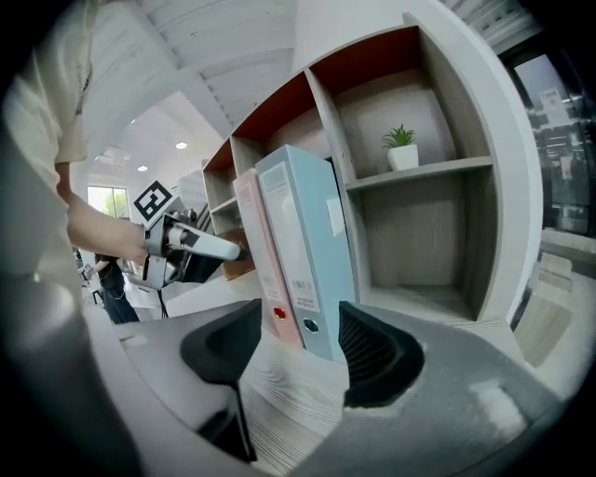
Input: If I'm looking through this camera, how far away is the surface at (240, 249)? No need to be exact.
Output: 187 mm or so.
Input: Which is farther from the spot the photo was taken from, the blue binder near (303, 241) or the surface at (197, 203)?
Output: It would be the surface at (197, 203).
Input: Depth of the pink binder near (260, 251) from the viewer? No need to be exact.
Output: I'd estimate 197 mm.
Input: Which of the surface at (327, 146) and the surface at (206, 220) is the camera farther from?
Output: The surface at (206, 220) is further away.
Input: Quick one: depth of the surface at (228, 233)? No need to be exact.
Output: About 608 mm from the camera.
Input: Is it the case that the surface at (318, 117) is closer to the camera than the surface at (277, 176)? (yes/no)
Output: no
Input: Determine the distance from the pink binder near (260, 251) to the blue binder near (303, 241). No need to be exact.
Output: My estimate is 74 mm.
